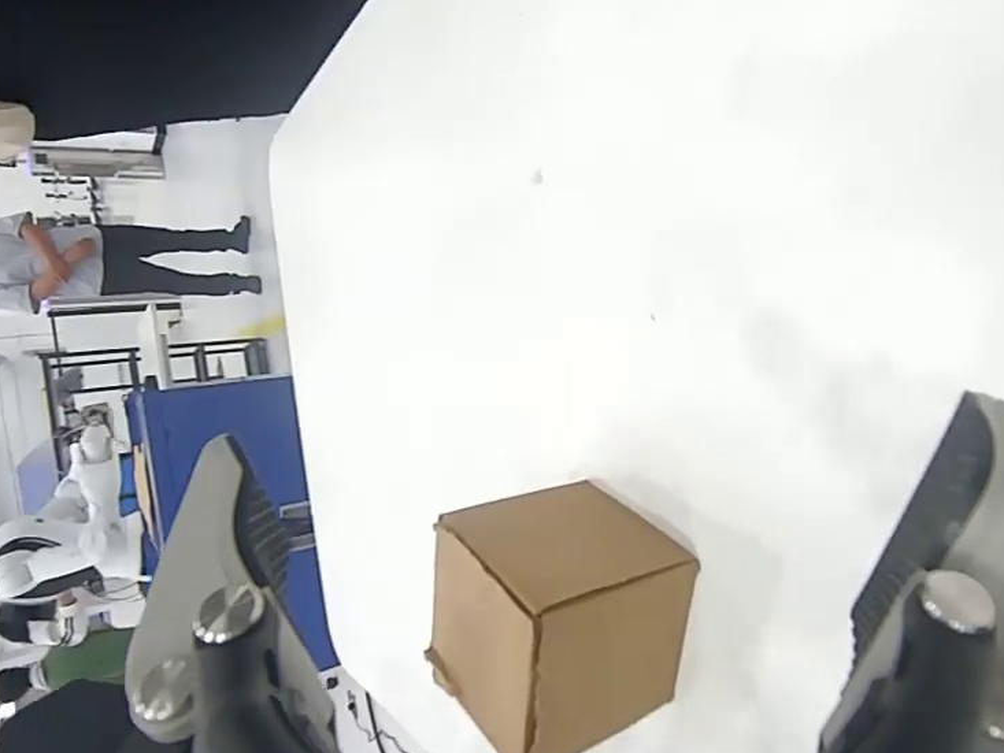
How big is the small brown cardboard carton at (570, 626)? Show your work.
Real span ≈ 10.5 cm
Endpoints: (501, 502), (625, 726)
Span in the image = √((625 − 501)² + (726 − 502)²) = 256 px
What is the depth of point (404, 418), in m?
0.477
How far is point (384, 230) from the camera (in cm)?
46.8
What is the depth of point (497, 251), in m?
0.355
